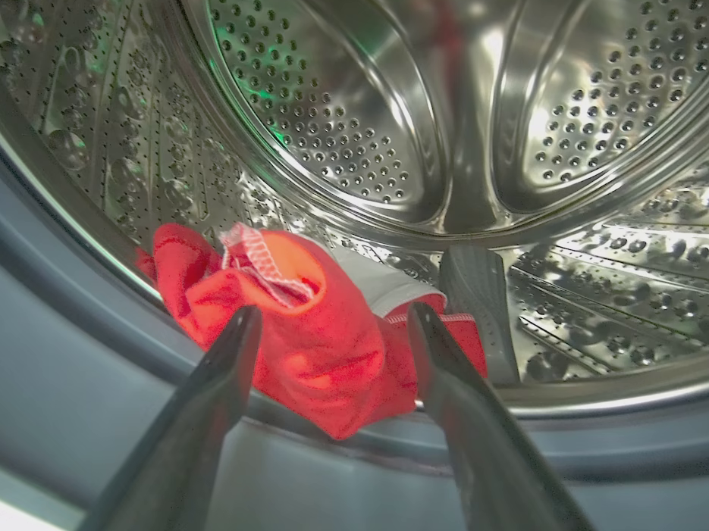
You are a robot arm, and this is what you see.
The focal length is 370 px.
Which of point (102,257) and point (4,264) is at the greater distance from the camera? point (102,257)
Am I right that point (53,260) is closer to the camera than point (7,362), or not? nope
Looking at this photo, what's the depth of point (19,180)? 16.6 centimetres
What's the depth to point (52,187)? 17.7 centimetres
